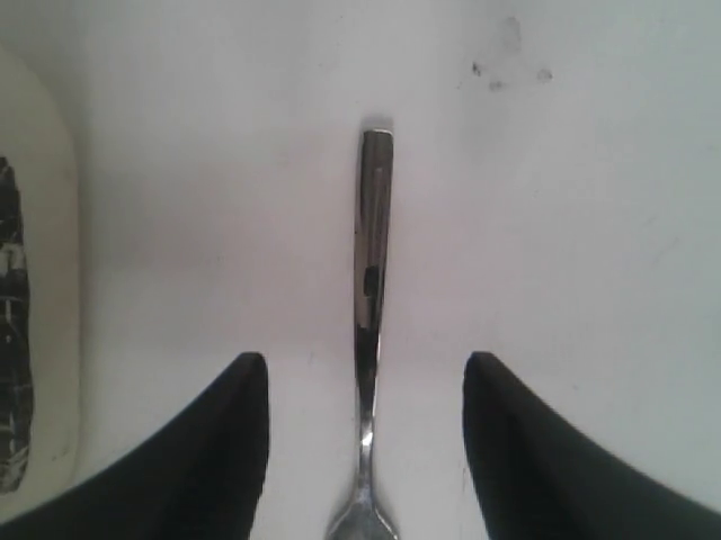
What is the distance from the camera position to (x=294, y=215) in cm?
16.9

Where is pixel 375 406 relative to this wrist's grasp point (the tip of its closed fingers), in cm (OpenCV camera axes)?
(0.3, 1.6, 4.5)

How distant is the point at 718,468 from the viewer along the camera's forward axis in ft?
0.503

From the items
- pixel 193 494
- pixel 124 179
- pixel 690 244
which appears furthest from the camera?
pixel 124 179

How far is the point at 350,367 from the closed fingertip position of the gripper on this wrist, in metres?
0.047

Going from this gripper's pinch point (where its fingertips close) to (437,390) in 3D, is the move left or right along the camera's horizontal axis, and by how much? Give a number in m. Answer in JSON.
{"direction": "right", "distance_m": 0.021}

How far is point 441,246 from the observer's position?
0.164 metres

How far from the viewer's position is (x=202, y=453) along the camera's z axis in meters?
0.078

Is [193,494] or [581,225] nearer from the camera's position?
[193,494]

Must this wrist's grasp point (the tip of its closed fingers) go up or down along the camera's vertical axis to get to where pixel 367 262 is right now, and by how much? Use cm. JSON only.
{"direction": "up", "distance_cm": 2.7}

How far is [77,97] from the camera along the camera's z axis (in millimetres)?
177

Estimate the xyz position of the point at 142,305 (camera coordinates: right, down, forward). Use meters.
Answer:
(-0.067, 0.019, 0.174)

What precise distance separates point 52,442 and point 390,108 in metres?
0.129

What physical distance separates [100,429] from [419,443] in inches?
3.88

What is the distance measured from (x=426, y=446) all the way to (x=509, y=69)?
0.369ft

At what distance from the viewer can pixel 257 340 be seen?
6.67 inches

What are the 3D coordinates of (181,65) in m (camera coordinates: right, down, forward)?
(-0.055, -0.056, 0.174)

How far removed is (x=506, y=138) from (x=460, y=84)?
21 millimetres

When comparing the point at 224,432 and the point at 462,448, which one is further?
the point at 462,448

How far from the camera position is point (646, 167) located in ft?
0.514

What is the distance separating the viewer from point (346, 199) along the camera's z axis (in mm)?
167

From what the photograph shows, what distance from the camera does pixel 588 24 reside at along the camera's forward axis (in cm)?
15.9

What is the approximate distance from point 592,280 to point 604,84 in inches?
2.19

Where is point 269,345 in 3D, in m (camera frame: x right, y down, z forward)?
(-0.027, 0.031, 0.169)

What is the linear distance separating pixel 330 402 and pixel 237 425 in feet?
0.249

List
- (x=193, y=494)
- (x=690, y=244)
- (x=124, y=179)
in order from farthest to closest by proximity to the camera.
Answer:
(x=124, y=179) > (x=690, y=244) > (x=193, y=494)

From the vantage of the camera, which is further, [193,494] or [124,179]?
[124,179]
